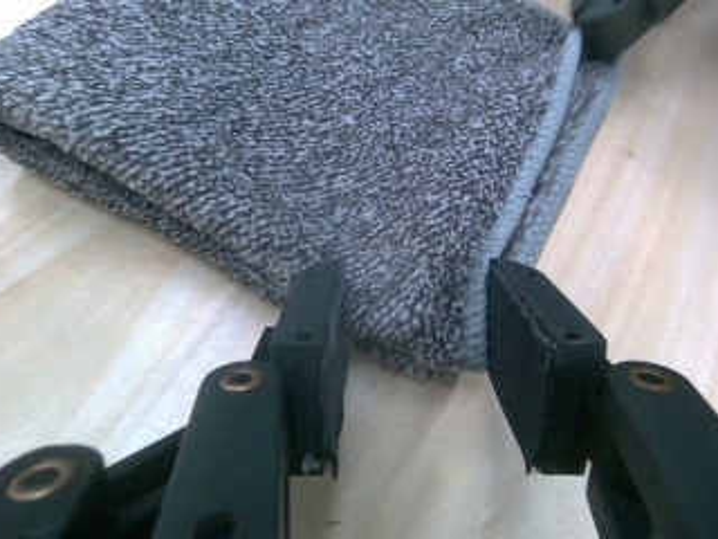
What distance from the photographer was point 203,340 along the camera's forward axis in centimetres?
11.3

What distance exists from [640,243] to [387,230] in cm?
9.2

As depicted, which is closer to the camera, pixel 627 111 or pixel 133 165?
pixel 133 165

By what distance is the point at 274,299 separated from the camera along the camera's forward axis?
10.5 cm

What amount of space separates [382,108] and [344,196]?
36 millimetres

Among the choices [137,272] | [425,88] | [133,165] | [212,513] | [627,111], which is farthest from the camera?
[627,111]

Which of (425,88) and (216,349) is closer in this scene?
(216,349)

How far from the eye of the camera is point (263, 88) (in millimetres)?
123

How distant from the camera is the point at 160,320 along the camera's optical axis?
0.374ft

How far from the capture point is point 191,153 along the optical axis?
10.1 centimetres

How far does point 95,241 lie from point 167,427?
0.166 ft

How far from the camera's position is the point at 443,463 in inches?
4.25

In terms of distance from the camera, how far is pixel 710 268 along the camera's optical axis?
147 millimetres

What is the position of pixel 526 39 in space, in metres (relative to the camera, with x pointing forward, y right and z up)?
(0.167, 0.058, 0.080)

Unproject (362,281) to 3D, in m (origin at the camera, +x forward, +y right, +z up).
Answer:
(0.096, 0.001, -0.002)

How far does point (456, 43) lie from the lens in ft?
0.52

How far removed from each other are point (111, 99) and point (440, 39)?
107 millimetres

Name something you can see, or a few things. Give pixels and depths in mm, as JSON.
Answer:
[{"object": "towel", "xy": [286, 124], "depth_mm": 117}]
